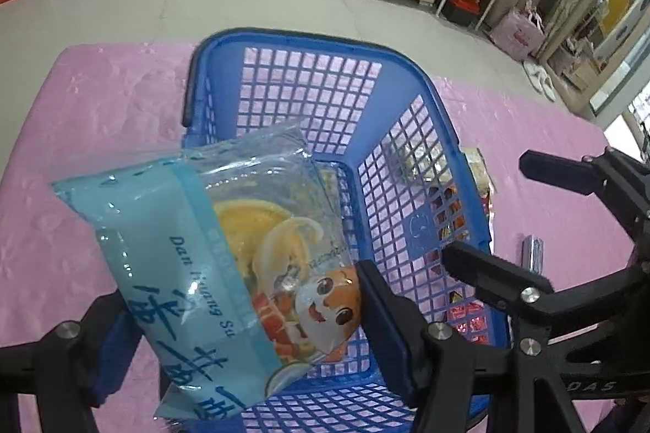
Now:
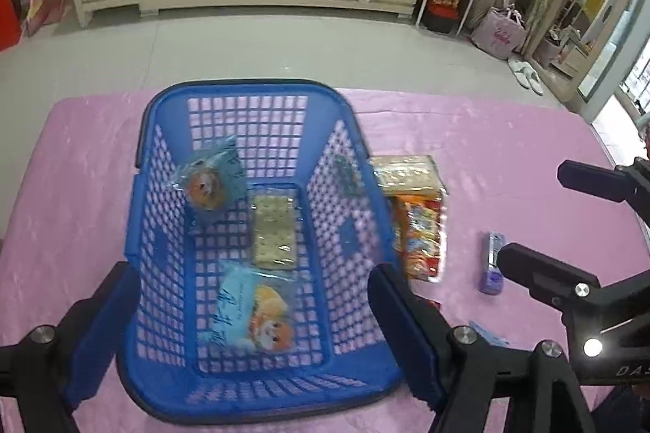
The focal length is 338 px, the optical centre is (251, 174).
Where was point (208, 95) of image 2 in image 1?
[271, 46]
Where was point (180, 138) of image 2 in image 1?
[227, 96]
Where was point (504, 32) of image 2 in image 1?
[524, 34]
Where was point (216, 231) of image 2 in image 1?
hidden
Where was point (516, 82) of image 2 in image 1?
[530, 86]
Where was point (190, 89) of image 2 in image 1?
[251, 36]
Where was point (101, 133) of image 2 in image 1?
[117, 85]
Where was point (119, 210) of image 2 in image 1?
hidden
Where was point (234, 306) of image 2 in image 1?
hidden
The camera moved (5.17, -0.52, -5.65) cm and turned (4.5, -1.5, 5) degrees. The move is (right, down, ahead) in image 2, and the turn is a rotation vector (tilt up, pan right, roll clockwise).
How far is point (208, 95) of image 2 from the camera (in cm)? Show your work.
In image 1: (271, 46)
Lens distortion: too large to triangulate
Depth by eye ≈ 29.9 cm
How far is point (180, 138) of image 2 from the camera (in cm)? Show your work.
In image 1: (227, 96)
Lens distortion: small
With the camera's turn undone = (227, 96) rotated by (-4.5, 1.5, -5) degrees = (231, 126)
Parallax in x = 231 - 180 = 51 px
Pixels from centre = 231 - 251 = -20 px
Depth = (focal length × move right - pixels from centre × move ahead) / parallax = (338 × 5.17 - (-20) × (-5.65)) / 51 = (1747.46 - 113) / 51 = 1634.46 / 51 = 32.0 cm
